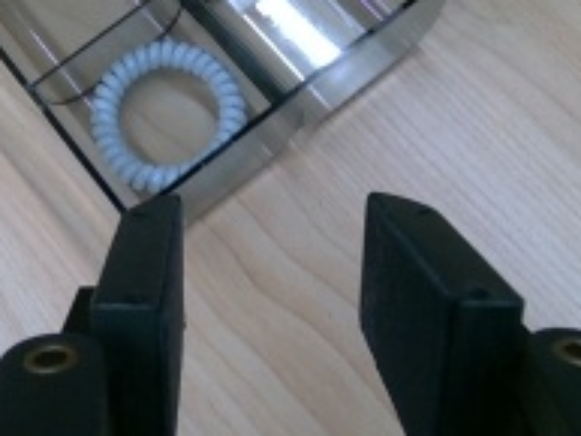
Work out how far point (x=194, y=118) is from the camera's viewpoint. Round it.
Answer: I'd say 22 cm.
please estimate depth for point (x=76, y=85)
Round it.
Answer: Depth: 22 cm.
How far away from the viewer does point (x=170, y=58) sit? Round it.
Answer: The depth is 22 cm.
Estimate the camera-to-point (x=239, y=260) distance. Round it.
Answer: Looks like 21 cm.
